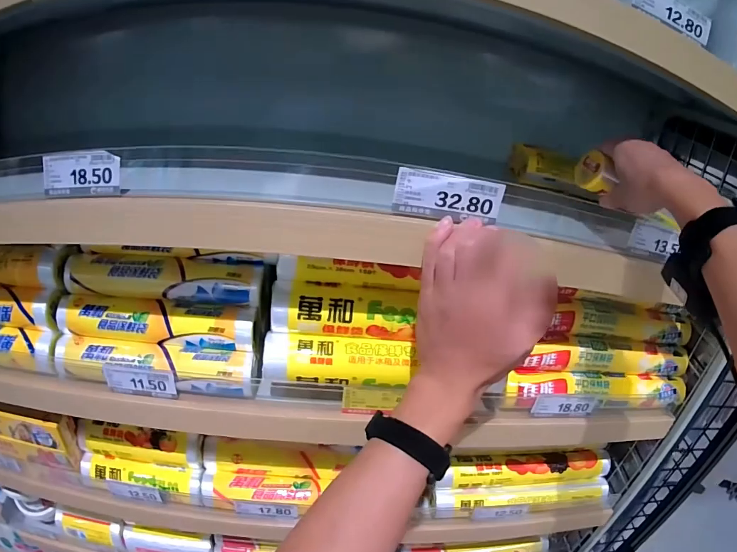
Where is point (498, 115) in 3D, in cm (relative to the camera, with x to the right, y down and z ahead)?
(19.4, -26.4, 65.3)

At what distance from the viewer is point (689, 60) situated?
0.345 meters

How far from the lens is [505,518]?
1.862 feet

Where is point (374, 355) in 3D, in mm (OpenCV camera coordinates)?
(6, 80, 444)

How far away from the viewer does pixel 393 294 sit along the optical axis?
0.448 metres

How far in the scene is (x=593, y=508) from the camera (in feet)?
1.968

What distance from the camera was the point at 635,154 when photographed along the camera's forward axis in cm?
34.4

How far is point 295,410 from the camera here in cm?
47.0

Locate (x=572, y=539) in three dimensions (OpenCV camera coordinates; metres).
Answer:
(0.410, 0.550, 0.727)

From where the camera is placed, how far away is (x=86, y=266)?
1.480ft

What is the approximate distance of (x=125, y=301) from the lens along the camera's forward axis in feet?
1.473

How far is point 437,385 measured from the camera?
1.114 feet
